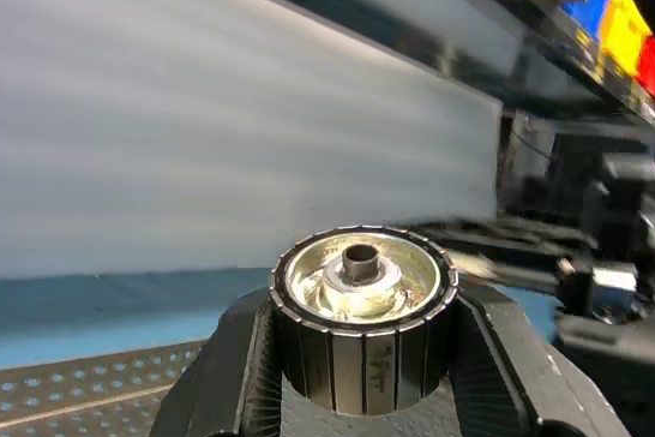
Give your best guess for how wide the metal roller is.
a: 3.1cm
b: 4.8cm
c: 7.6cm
a
